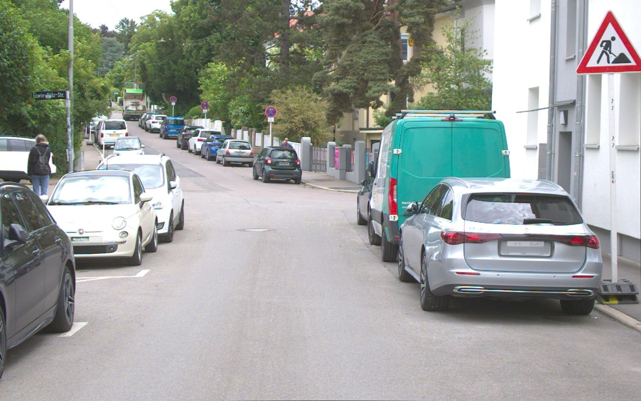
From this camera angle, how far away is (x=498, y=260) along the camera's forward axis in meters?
11.7

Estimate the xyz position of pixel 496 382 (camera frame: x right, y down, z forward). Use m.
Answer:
(1.34, 1.39, 8.62)

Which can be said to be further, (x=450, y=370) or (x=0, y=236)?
(x=0, y=236)

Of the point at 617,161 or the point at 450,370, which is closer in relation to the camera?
the point at 450,370

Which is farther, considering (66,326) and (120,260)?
(120,260)

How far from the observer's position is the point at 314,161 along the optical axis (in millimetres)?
58802

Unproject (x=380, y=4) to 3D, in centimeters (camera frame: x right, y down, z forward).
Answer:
(256, -792, 4759)

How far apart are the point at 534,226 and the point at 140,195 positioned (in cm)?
829

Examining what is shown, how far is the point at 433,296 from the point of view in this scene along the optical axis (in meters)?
12.4

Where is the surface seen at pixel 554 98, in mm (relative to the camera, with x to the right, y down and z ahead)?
(4851, -1995, 23503)

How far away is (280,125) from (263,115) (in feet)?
8.53

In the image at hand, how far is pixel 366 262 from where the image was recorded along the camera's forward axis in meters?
18.5

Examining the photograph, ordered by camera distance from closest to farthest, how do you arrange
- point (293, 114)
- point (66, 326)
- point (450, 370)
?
1. point (450, 370)
2. point (66, 326)
3. point (293, 114)

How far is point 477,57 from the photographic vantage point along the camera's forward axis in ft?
142

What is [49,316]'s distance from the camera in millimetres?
10017

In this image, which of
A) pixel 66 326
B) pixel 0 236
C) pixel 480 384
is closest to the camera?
pixel 480 384

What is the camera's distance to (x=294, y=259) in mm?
18513

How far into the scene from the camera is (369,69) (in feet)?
152

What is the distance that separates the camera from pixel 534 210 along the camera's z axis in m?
11.7

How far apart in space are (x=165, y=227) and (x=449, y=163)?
214 inches

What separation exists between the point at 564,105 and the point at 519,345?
41.0ft

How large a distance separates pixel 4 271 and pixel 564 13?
1584cm

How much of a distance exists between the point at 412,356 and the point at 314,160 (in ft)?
162
